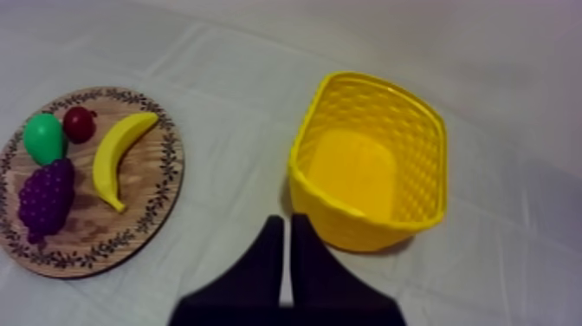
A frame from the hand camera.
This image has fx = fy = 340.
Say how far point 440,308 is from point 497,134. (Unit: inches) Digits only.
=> 16.0
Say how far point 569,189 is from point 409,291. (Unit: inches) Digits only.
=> 20.2
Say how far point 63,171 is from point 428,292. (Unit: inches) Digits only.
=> 19.3
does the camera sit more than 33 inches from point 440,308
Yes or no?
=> no
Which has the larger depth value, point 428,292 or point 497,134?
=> point 497,134
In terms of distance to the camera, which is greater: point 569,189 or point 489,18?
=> point 569,189
